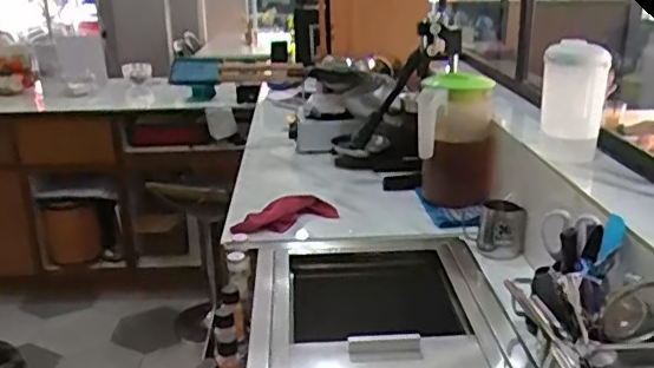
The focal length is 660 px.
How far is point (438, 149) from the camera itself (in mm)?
1650

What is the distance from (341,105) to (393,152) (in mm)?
398

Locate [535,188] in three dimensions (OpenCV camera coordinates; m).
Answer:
(0.435, 0.009, 1.375)

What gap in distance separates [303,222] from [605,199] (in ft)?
2.15

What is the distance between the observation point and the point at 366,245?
1391 mm

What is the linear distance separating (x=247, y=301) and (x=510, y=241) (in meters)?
0.55

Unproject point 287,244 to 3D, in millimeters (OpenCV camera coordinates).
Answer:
(-82, 127, 1373)

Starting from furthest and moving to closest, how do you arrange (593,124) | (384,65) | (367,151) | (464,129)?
(384,65)
(367,151)
(464,129)
(593,124)

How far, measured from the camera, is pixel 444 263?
4.431ft

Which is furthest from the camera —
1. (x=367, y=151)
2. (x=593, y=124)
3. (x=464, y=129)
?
(x=367, y=151)

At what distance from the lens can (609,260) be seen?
89.6 centimetres

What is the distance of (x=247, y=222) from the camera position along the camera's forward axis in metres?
1.47

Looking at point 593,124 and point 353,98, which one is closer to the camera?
point 593,124

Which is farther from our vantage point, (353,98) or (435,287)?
(353,98)

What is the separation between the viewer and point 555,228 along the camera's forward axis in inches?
36.91

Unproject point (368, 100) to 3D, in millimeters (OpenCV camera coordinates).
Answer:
(136, -270, 2137)

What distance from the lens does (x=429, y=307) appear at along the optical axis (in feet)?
4.45

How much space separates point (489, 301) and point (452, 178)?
449 mm

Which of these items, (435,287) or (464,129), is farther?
(464,129)

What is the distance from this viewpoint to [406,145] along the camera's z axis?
2.02 m

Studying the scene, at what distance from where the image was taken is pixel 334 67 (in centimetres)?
272.5

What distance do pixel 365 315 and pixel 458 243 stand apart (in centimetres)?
25.1

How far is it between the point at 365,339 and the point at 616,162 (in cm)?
62.3
